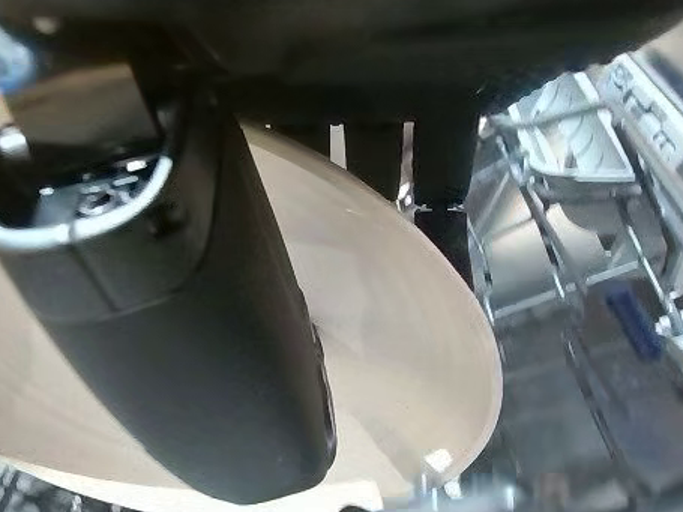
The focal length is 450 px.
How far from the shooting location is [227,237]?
0.055 meters

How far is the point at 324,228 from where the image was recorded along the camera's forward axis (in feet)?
0.342

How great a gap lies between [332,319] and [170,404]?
2.83 inches

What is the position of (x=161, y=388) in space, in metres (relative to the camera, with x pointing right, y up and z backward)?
(-0.025, -0.018, -0.060)

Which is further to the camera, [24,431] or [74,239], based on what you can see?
[24,431]

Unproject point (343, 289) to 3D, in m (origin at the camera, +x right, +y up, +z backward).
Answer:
(0.000, -0.009, -0.120)

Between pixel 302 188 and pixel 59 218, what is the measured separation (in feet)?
0.168

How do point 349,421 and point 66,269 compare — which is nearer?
point 66,269

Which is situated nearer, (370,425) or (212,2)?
(212,2)

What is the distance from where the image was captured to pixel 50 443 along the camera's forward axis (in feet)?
0.596

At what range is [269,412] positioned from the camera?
73 millimetres

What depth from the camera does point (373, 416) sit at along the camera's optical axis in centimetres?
15.8

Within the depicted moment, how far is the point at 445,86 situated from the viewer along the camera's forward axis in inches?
2.49

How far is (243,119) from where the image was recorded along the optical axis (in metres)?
0.073

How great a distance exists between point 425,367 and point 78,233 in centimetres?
10.4

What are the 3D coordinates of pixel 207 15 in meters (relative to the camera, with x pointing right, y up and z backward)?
(-0.013, 0.024, -0.048)

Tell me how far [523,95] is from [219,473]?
0.271 feet

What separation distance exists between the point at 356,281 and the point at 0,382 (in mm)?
150

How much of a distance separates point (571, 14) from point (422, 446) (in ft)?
0.442

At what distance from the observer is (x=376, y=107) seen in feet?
0.223

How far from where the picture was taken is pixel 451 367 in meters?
0.122
